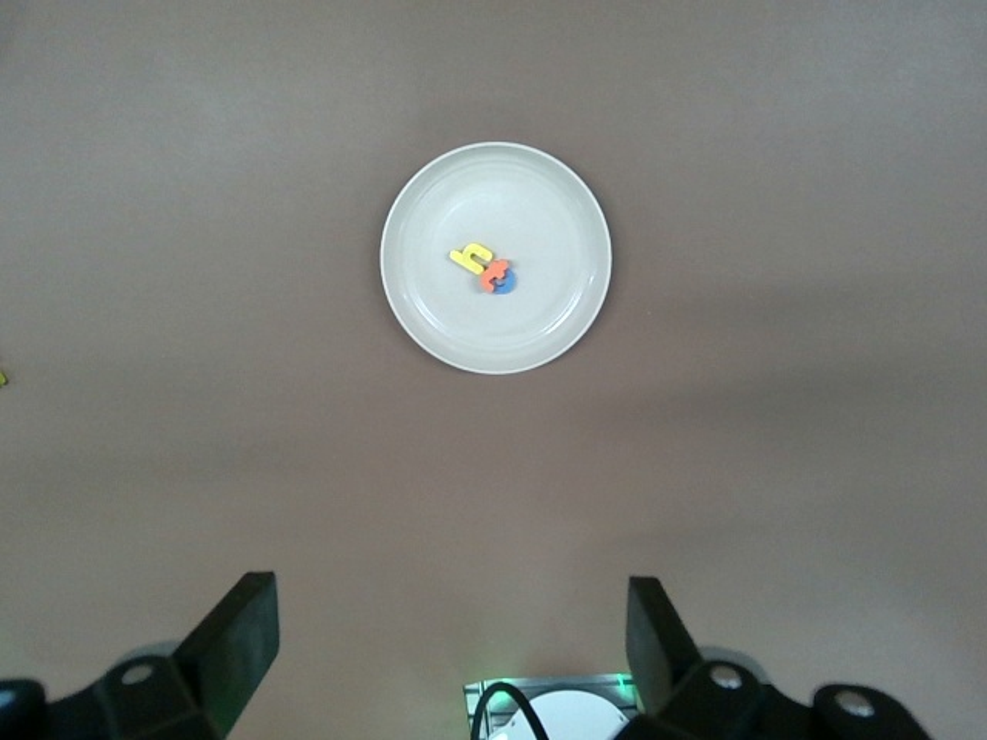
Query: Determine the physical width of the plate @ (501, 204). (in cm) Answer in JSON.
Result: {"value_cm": 19.8}
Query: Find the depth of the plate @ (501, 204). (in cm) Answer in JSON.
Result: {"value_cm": 51.6}
